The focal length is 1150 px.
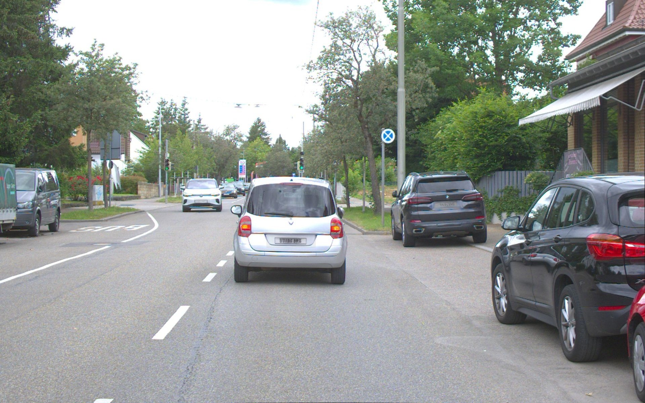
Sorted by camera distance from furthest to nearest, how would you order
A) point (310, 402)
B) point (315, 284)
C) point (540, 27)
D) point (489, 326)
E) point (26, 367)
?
point (540, 27), point (315, 284), point (489, 326), point (26, 367), point (310, 402)

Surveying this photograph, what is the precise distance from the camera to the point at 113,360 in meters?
9.58

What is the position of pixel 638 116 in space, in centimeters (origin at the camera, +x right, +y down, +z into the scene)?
(827, -210, 2992)

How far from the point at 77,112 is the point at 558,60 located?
65.8 ft

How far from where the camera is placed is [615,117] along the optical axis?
3255 cm

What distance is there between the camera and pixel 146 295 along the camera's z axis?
48.9ft

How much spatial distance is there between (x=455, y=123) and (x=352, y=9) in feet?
18.3

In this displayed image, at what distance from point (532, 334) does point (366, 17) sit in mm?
31898

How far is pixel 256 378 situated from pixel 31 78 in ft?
160

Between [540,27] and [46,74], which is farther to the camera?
[46,74]

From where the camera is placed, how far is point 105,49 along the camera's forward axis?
4859 centimetres

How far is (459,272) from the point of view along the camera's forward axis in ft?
63.8

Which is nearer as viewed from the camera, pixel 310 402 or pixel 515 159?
pixel 310 402

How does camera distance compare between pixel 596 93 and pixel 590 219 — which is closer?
pixel 590 219

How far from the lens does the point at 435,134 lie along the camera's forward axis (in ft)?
158

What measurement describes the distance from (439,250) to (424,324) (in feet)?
41.6

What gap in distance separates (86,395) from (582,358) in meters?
4.13

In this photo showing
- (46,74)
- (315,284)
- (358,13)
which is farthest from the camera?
(46,74)

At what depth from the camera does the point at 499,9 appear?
45.2m

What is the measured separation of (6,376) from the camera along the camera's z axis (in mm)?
8775

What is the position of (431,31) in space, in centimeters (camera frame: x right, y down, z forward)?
(441, -652, 4560)

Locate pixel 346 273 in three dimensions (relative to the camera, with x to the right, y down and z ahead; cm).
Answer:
(37, 107, 1628)

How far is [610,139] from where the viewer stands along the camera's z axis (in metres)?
32.5
